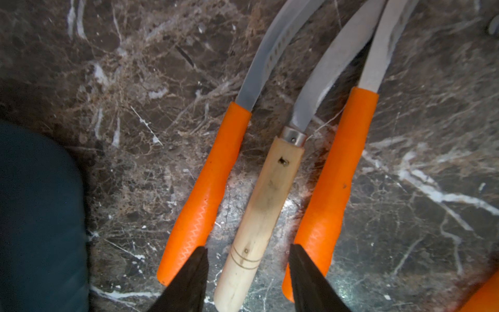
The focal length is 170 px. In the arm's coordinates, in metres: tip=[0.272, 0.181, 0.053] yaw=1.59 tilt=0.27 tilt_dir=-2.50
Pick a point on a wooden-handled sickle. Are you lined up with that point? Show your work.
Wooden-handled sickle: at (269, 194)
Going straight down, the gripper lands at: (254, 230)
Gap right in the image: about 0.008 m
Gap up in the image: about 0.024 m
Image right, in the arm's axes = (cos(yaw), sin(yaw)) = (cos(1.59), sin(1.59)) = (-0.019, 1.000)
Image up, in the arm's axes = (-sin(yaw), cos(yaw)) = (-1.000, -0.019)
Move = gap right * image right + gap up * image up = 0.008 * (-0.019, 1.000) + 0.024 * (-1.000, -0.019) = (-0.024, 0.008) m
New position = tip + move = (0.272, 0.181) + (-0.024, 0.008) = (0.248, 0.189) m
Length of the move = sqrt((-0.024)^2 + 0.008^2) = 0.025 m
Lined up (within 0.02 m)? 0.025 >= 0.02, so no
